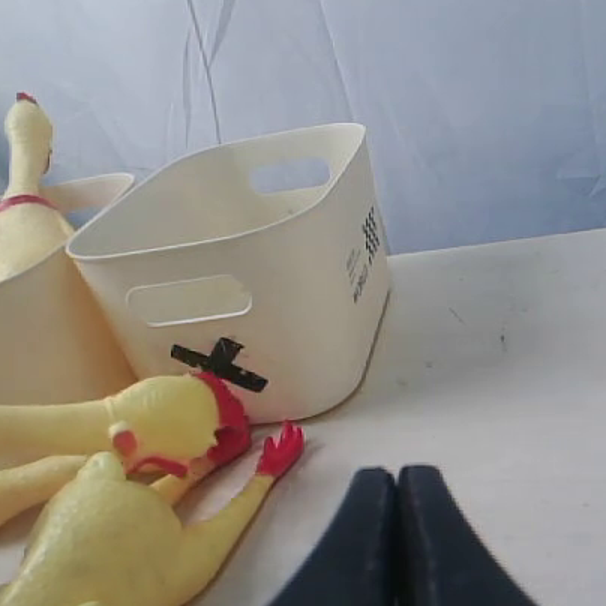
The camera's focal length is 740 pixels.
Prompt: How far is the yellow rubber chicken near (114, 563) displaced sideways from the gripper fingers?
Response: Left by 4.9 inches.

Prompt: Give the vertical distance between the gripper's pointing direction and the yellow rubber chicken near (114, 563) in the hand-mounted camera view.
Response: Down by 5.8 inches.

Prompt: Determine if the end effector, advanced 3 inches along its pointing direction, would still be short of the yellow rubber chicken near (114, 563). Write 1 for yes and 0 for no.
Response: 1

